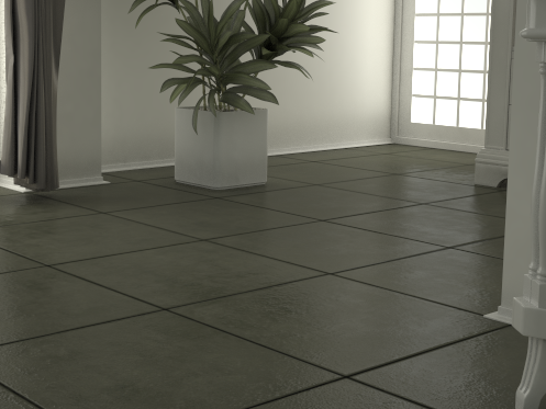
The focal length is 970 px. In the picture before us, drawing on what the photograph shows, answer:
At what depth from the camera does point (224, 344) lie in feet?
7.32

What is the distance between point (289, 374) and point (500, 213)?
213 centimetres

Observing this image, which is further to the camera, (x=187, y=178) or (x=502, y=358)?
(x=187, y=178)

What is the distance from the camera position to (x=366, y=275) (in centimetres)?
290

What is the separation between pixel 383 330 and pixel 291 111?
11.3ft

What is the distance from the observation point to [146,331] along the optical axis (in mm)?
2305

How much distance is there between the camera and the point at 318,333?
2335 mm

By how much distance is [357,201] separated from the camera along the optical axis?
13.7ft

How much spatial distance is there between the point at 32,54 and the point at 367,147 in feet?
9.28

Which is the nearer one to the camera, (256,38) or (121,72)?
(256,38)

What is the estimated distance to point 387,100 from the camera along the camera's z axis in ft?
20.7

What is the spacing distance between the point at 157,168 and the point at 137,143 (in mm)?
167

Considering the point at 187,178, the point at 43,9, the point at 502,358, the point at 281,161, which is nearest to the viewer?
the point at 502,358

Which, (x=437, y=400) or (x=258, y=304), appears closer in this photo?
(x=437, y=400)

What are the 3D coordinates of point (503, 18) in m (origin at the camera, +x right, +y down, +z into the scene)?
(1.06, -0.86, 4.54)

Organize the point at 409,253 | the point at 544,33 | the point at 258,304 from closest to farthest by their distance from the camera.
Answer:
1. the point at 544,33
2. the point at 258,304
3. the point at 409,253

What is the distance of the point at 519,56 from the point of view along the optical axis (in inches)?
94.3

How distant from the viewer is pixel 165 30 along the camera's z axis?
499cm

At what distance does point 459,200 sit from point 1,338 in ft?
8.25

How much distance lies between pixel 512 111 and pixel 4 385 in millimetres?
1364

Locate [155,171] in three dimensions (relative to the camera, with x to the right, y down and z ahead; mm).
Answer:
(-597, -167, 4895)

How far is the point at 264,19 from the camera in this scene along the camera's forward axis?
4.41 meters

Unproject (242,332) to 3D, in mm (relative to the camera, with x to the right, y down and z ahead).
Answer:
(-74, 304, 2323)
